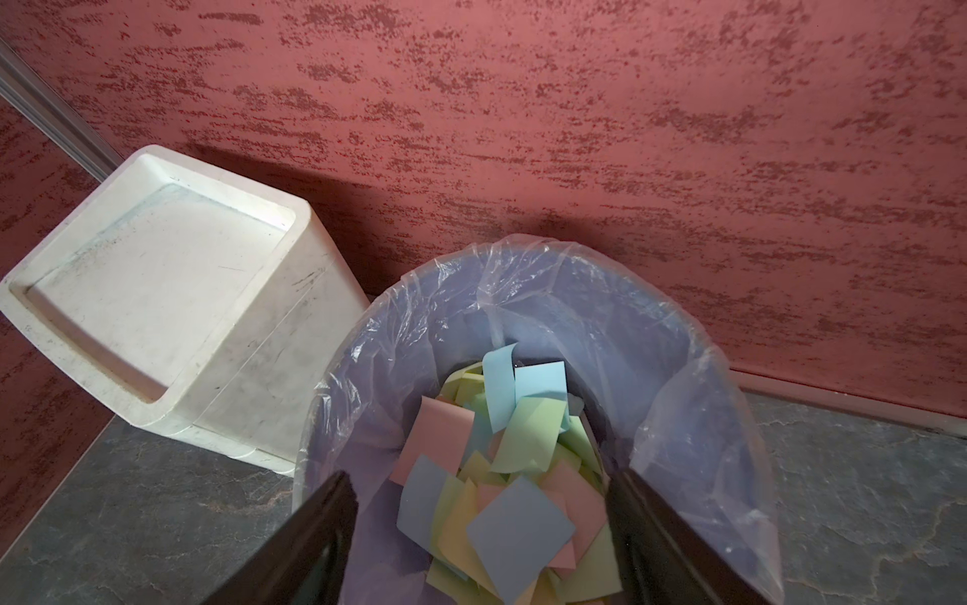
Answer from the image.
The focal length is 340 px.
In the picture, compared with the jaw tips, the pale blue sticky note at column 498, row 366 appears higher.
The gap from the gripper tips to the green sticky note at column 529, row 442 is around 8.6 inches.
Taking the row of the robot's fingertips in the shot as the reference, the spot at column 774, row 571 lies below it.
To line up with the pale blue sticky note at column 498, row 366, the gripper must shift right.
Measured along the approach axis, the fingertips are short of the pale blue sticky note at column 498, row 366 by 7.8 inches.
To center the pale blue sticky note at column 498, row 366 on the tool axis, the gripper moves 0.7 inches to the right and 4.3 inches down.
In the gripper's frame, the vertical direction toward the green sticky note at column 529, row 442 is down.
